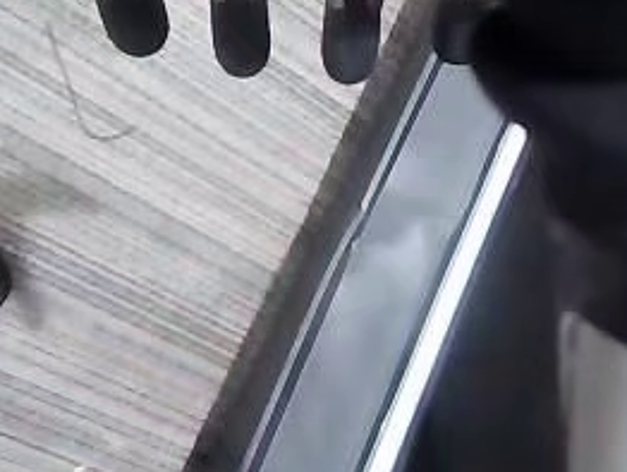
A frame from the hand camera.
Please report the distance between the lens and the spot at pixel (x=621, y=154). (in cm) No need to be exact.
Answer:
7 centimetres
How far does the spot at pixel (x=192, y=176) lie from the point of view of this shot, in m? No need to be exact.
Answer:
0.65 metres
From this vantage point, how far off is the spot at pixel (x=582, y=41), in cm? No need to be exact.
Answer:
6 centimetres
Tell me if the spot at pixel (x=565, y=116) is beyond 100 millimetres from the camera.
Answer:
no
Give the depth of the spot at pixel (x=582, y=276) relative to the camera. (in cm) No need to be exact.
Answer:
8 centimetres
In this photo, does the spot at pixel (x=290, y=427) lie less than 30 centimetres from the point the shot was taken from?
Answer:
no
